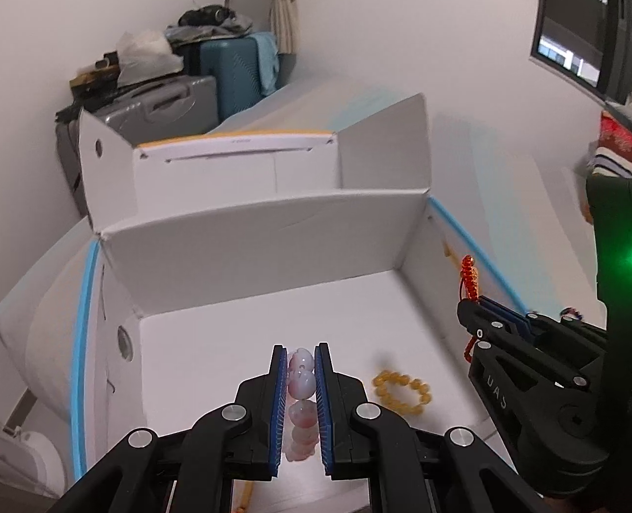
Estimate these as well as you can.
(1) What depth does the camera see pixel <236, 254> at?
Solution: About 28.1 cm
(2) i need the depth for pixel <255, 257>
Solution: About 29.3 cm
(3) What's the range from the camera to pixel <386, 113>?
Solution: About 37.2 cm
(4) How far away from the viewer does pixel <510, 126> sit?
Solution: About 99.2 cm
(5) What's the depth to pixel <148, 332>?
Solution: About 27.7 cm
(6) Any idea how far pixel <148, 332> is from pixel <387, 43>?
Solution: About 127.1 cm
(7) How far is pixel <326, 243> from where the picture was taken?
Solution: About 31.4 cm
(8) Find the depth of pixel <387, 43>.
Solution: About 98.1 cm
